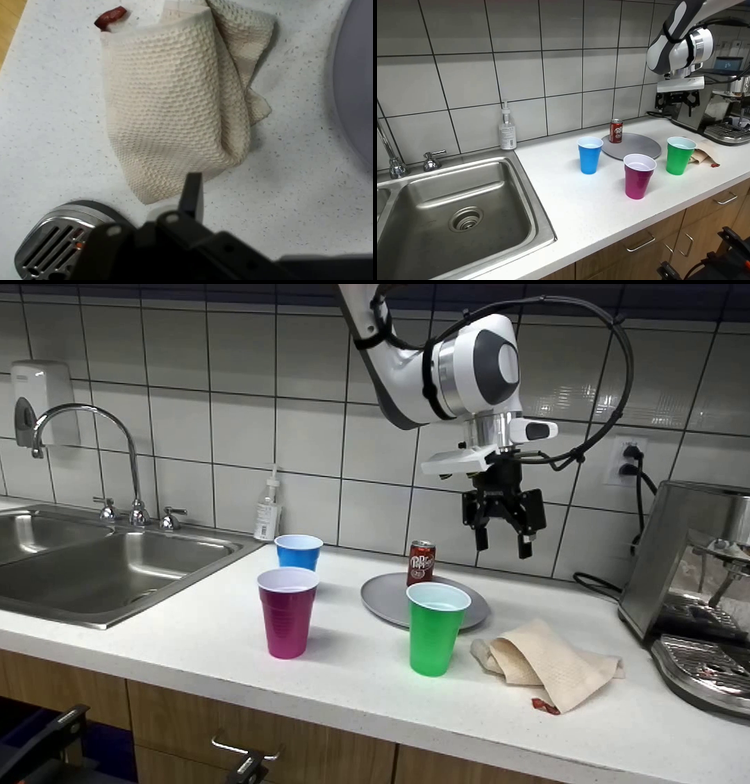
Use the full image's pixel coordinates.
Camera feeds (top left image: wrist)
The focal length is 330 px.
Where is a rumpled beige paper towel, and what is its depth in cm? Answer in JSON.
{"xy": [167, 101], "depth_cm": 25.5}
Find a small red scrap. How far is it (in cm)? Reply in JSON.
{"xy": [111, 17], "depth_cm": 28.6}
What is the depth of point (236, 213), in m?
0.391
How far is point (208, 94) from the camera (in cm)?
25.2
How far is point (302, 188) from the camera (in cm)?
35.7
